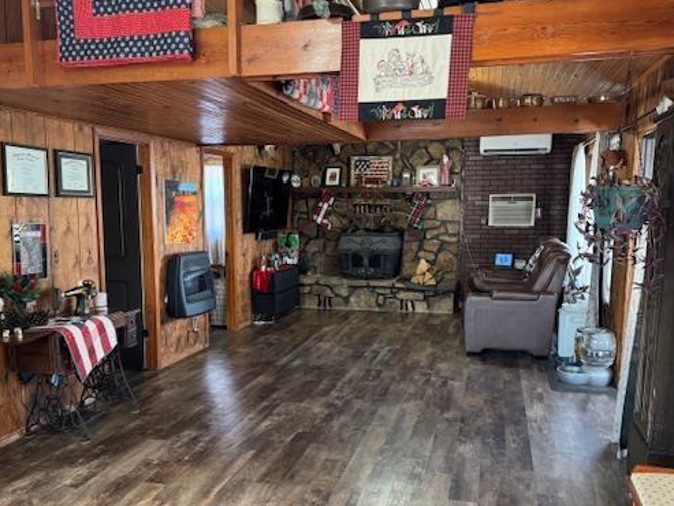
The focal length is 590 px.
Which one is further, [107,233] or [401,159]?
[401,159]

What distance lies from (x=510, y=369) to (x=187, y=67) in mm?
3892

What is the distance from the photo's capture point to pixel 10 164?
3634mm

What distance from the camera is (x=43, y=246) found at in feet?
12.8

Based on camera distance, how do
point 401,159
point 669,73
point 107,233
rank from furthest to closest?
point 401,159, point 107,233, point 669,73

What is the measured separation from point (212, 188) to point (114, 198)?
6.41 feet

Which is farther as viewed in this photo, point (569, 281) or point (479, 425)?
point (569, 281)

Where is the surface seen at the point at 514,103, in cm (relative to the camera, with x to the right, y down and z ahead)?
(170, -142, 575)

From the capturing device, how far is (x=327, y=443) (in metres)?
3.62

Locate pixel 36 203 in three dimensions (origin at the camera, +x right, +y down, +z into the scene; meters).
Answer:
(-1.97, -0.32, 3.85)

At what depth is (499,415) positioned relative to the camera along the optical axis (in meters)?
4.15

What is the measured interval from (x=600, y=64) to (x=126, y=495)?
446 centimetres

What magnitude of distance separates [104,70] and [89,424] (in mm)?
2359

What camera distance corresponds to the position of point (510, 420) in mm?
4037

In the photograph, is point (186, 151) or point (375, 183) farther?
point (375, 183)

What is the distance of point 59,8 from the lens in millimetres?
2915

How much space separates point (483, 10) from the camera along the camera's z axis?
2.63 metres

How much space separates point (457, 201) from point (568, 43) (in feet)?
19.3

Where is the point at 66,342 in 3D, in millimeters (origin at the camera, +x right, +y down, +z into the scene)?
(-1635, 542, 3513)

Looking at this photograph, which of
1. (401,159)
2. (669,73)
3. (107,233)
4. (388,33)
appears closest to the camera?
(388,33)

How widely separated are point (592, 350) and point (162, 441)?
316 centimetres

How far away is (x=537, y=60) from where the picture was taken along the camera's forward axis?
8.61 feet

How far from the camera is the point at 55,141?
403cm
